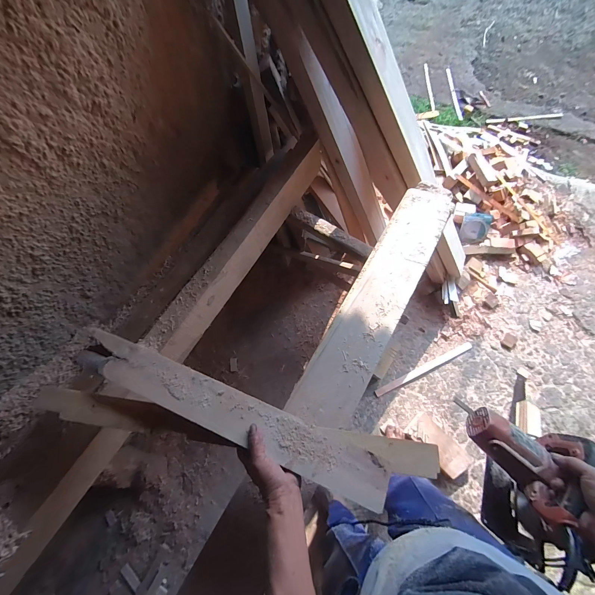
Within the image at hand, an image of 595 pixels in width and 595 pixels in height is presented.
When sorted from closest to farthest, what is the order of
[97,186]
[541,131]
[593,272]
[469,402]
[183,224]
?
1. [97,186]
2. [183,224]
3. [469,402]
4. [593,272]
5. [541,131]

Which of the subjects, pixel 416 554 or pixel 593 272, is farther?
pixel 593 272

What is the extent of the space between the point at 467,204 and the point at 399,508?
1.443 meters

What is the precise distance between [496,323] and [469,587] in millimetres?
1282

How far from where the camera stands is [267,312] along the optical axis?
141.6 centimetres

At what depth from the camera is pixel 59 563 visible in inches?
41.99

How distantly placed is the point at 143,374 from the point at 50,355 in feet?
1.122

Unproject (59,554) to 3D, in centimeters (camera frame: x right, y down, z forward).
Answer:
(-90.9, 98.3, 107.4)

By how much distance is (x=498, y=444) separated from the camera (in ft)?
1.705

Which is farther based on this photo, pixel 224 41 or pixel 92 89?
pixel 224 41

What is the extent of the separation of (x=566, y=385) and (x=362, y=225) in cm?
113.3

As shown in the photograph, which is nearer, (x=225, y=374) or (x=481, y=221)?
(x=225, y=374)

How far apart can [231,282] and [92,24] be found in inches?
22.59

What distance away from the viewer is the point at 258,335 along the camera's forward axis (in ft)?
4.542

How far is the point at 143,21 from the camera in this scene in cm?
57.9

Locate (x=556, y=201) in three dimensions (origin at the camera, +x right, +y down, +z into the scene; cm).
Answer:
(139.2, -51.6, 150.8)

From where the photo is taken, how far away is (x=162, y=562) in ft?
3.480

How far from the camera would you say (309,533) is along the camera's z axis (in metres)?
1.087

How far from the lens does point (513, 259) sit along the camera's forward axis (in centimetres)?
142.3

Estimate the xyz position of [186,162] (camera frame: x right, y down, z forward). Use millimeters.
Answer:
(-331, -403, 839)

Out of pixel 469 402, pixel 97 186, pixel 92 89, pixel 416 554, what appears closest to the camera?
pixel 416 554

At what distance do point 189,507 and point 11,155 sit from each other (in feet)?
4.137

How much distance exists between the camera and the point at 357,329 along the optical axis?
68.3 centimetres
